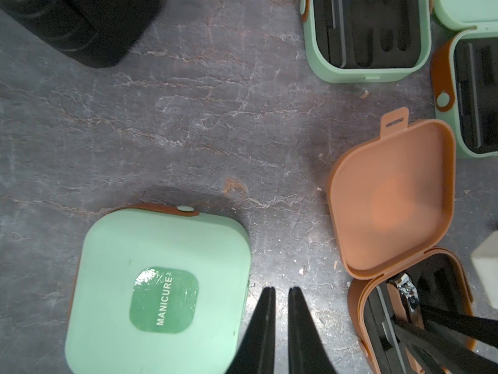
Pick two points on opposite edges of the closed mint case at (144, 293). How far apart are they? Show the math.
Actual span ≈ 10.5 cm
Edges: (76, 283), (243, 309)
Span in pixels = √((243 - 76)² + (309 - 283)²) = 169 px
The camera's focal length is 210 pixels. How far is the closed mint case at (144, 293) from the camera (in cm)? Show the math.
Distance = focal length × actual span / span in pixels = 210 × 10.5 / 169 = 13.0 cm
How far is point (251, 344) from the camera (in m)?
0.063
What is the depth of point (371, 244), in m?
0.178
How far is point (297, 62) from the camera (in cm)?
17.7
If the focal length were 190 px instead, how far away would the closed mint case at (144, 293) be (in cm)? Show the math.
Distance = focal length × actual span / span in pixels = 190 × 10.5 / 169 = 11.8 cm
